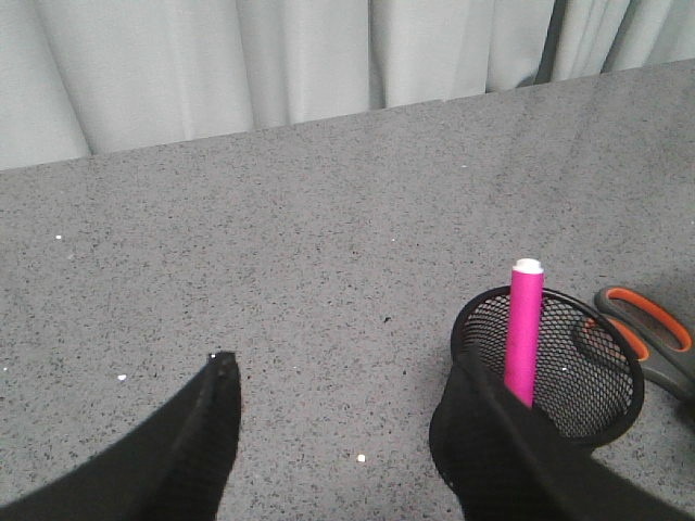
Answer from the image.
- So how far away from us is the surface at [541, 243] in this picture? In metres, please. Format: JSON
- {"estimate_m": 0.459}
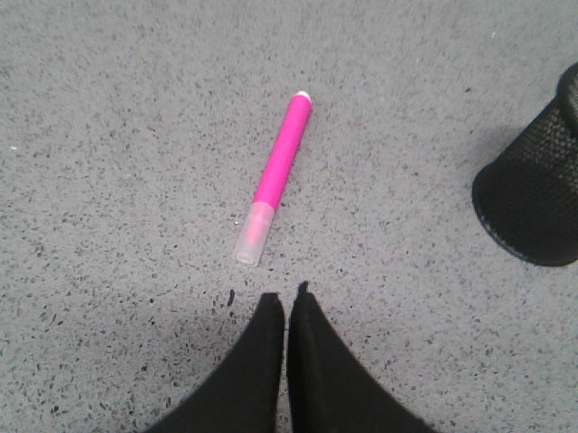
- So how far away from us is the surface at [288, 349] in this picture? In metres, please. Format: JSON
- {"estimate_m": 0.110}
